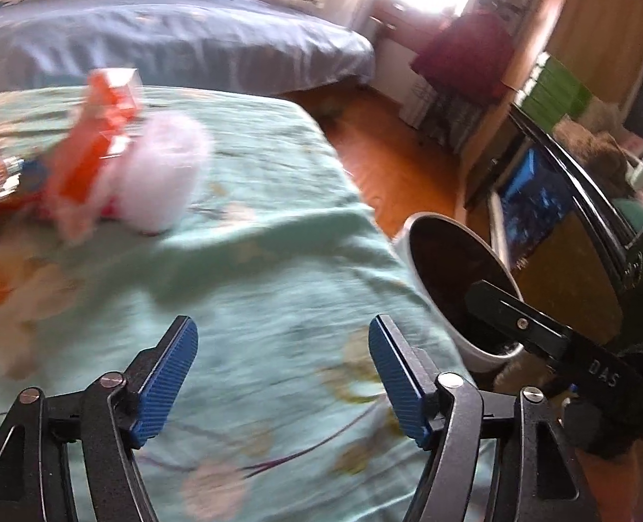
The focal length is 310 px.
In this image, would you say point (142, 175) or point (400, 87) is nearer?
point (142, 175)

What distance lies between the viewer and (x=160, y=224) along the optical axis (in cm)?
16.9

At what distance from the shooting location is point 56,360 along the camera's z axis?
0.347ft

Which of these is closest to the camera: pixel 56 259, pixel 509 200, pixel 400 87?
pixel 56 259

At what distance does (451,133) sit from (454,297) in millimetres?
2182

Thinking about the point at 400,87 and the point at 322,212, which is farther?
the point at 400,87

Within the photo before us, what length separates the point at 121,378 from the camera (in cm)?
6.8

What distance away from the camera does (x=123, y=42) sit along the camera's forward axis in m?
0.338

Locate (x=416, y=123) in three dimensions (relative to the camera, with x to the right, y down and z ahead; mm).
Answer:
(784, -1063, 2200)

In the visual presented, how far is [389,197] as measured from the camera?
134.0 cm

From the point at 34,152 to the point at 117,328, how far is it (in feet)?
0.651

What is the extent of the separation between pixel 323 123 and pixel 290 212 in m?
1.506

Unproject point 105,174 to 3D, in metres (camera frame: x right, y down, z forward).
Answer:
(-0.124, -0.049, 0.142)

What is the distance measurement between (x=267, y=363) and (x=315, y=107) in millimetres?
1373

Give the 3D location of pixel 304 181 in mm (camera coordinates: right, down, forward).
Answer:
(-15, -73, 277)

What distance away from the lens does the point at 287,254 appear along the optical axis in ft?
0.692

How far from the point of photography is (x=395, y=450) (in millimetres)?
149

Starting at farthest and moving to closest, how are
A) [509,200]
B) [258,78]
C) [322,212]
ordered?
[509,200] → [258,78] → [322,212]

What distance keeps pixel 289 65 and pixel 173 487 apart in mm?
1013

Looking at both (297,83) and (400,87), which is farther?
(400,87)

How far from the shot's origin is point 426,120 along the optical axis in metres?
2.158

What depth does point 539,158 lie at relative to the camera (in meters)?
0.806

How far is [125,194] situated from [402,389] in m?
0.170
